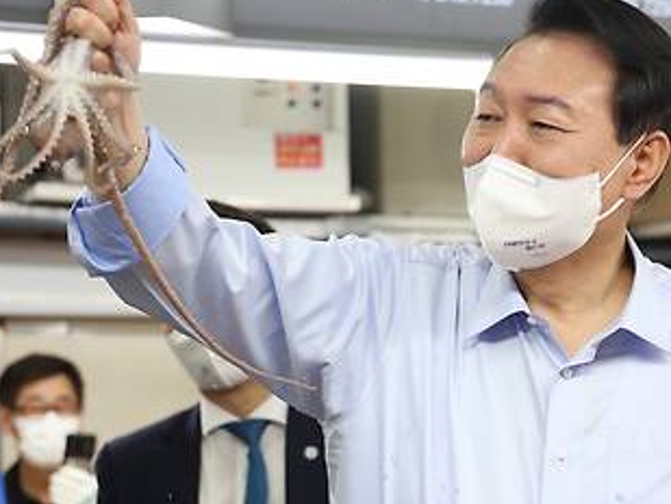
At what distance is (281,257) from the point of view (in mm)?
2080

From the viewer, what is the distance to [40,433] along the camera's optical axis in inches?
224

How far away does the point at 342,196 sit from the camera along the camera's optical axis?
236 inches

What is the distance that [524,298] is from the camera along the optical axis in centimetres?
223

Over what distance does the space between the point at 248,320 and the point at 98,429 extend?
408 centimetres

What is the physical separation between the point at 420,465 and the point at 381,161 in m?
4.26

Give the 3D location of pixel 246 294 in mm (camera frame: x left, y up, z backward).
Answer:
(99, -47, -2045)

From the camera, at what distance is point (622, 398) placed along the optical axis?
2.15 meters

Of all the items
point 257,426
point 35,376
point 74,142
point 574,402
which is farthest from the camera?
point 35,376

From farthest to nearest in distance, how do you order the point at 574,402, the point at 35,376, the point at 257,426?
the point at 35,376 > the point at 257,426 > the point at 574,402

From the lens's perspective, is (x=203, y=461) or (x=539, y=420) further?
(x=203, y=461)

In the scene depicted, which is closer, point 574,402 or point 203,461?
point 574,402

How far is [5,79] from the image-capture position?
5.94m

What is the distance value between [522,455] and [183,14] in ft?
4.45

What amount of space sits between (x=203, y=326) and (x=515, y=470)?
0.41 metres

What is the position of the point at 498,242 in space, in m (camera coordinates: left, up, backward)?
(-0.19, 0.01, -2.15)

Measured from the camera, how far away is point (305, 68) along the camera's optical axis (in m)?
3.48

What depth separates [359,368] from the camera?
215cm

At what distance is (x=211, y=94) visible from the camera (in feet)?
19.8

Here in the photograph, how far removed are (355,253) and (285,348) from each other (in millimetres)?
157

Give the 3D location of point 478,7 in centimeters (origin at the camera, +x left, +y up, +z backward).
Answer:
(-27, 46, -344)

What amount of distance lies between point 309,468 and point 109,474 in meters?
0.42

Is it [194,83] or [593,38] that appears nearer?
[593,38]
